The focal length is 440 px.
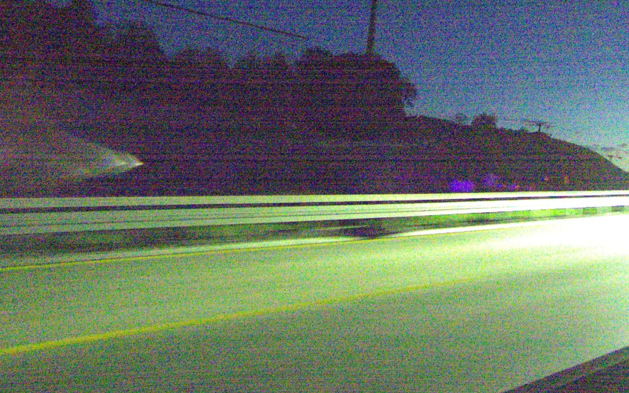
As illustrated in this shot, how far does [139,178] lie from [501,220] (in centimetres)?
4456

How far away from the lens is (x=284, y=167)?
68840 mm

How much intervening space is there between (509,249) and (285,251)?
445 centimetres

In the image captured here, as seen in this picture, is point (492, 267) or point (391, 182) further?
point (391, 182)

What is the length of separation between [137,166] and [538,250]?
173 feet

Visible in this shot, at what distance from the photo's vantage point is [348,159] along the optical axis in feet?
258

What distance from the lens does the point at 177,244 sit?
813 centimetres

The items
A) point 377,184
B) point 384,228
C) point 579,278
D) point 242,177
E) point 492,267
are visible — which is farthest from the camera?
point 377,184

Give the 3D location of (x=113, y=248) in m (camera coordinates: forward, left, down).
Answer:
(7.62, 3.44, 0.86)

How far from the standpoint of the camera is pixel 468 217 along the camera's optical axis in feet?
42.8

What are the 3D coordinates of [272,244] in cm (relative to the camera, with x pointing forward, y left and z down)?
(862, 82, 89)

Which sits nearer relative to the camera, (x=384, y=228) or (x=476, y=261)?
(x=476, y=261)

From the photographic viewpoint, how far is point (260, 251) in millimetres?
8106

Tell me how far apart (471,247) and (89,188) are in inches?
1885

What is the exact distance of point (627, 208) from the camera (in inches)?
740

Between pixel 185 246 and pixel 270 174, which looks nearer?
pixel 185 246

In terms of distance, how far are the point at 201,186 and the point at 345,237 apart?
159 feet

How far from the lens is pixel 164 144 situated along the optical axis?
6287cm

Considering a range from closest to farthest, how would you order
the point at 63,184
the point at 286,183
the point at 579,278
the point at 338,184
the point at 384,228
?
the point at 579,278 < the point at 384,228 < the point at 63,184 < the point at 286,183 < the point at 338,184

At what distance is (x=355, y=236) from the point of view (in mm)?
10360

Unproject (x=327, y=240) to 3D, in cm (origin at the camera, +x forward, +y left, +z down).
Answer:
(925, -27, 89)

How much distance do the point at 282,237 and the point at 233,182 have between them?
165ft

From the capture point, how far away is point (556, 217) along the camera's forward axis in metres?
14.1
